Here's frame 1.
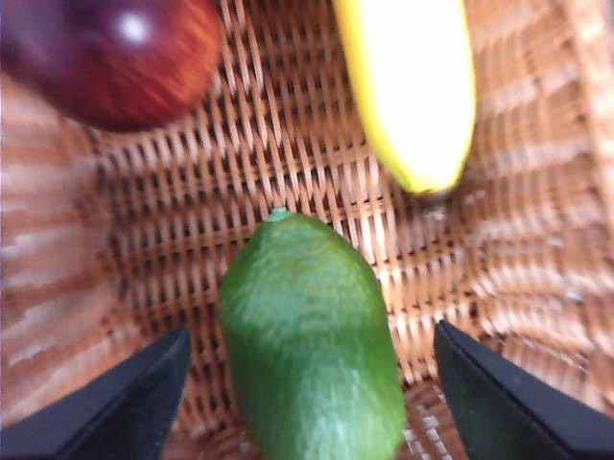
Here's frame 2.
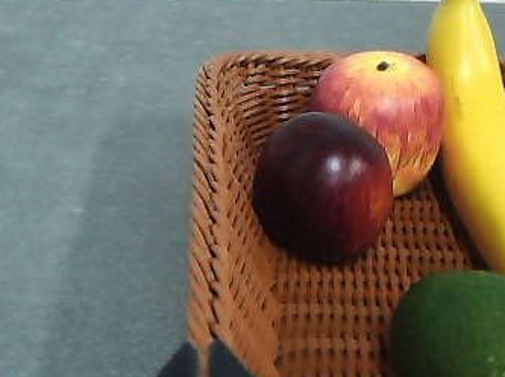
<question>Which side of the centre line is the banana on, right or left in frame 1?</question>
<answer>right</answer>
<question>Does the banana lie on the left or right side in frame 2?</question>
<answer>right</answer>
